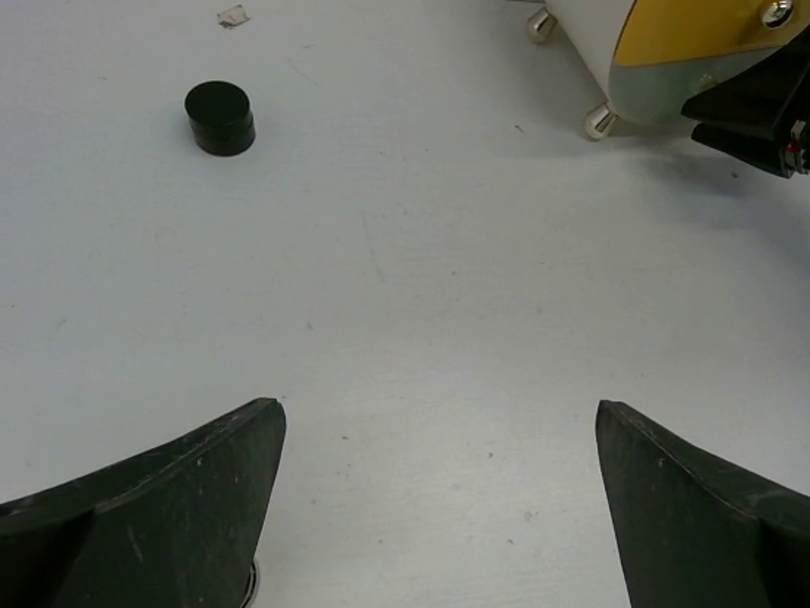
forward reach from the fingertips to the metal knob at (777, 19)	35.5 centimetres.
the metal knob at (777, 19) sideways distance from gripper	Right: 22.9 centimetres.
